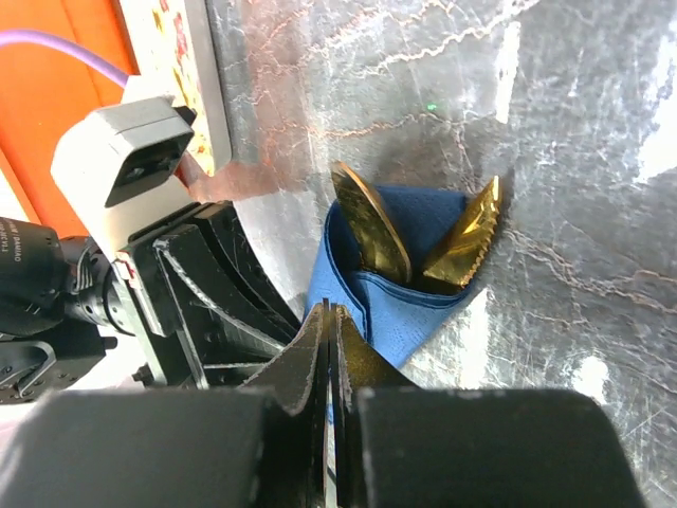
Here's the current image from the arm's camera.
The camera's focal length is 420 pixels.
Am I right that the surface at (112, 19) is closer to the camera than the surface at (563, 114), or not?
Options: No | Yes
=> No
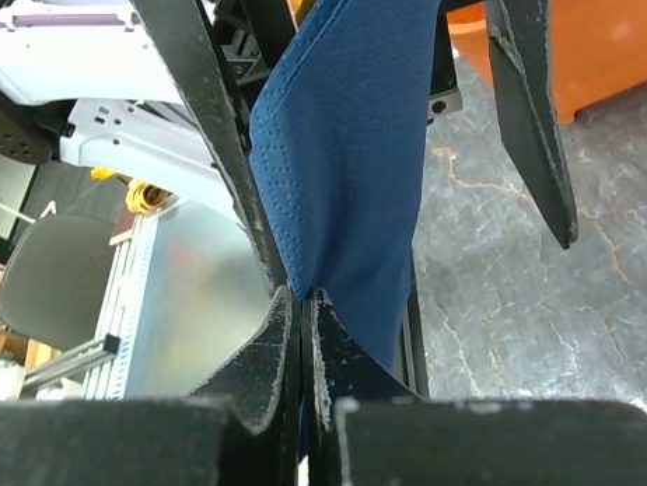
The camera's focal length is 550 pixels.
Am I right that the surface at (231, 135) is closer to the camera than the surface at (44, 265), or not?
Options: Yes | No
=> Yes
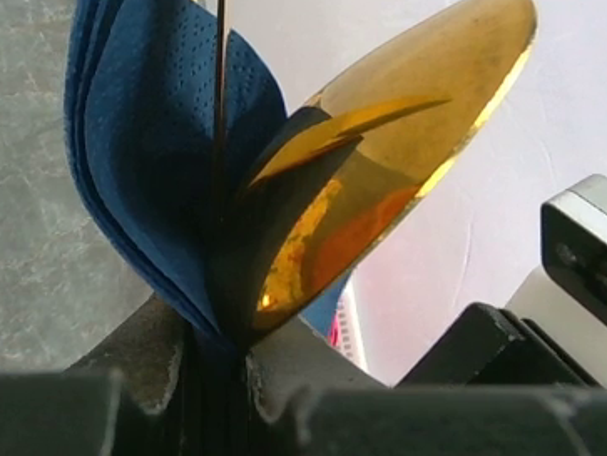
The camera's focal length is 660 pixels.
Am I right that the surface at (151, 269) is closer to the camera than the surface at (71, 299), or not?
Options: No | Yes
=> Yes
